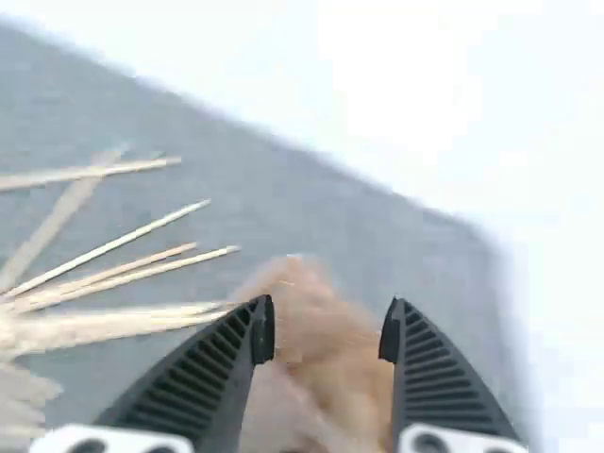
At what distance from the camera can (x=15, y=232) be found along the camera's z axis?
13.49 inches

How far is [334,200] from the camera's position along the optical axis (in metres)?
0.54

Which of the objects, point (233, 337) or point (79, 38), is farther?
point (79, 38)

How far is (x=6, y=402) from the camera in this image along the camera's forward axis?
0.29 m

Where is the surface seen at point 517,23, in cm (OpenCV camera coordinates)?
(21.2, -21.0, 43.9)

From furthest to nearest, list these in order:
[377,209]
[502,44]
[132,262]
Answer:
[377,209] > [502,44] > [132,262]

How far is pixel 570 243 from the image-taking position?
0.57 m

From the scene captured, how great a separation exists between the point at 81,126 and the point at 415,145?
1.322 ft

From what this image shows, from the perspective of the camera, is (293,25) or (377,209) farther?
(377,209)

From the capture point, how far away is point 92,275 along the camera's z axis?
0.36 metres

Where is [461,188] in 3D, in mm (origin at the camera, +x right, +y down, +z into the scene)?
(229, -60, 651)

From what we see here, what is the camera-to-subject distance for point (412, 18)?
0.44m

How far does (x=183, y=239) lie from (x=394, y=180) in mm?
330

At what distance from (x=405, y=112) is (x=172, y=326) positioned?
373 millimetres

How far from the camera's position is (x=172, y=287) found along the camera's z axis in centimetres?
38.4

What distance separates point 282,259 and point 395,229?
185 millimetres

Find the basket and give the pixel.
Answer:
[321,378]

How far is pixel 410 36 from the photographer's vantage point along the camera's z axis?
1.493 feet
